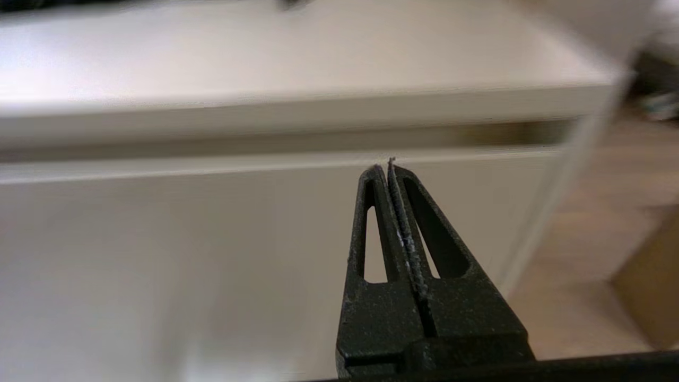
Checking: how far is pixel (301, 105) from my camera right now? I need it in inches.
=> 9.1 in
